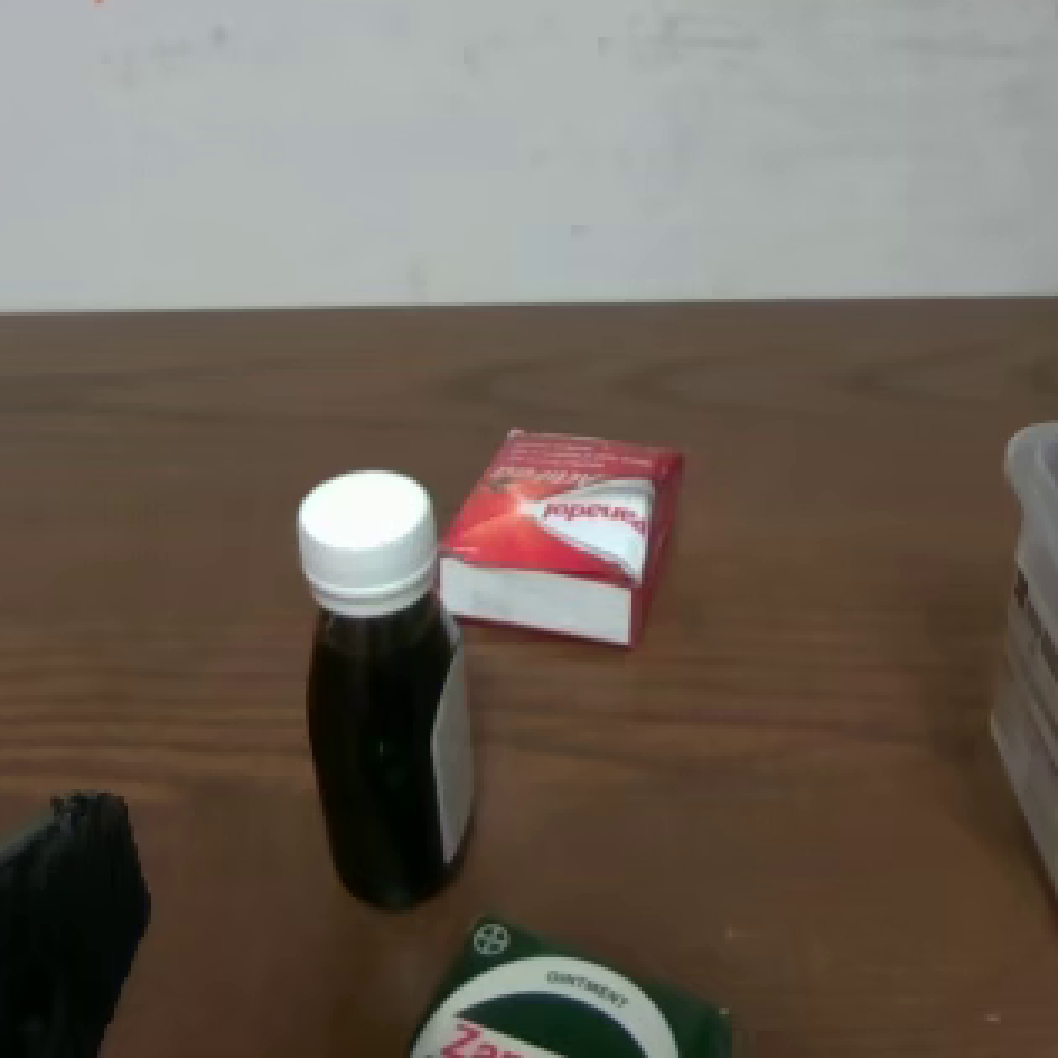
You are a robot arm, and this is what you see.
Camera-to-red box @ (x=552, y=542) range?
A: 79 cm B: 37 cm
B
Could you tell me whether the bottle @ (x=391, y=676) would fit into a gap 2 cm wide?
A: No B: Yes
A
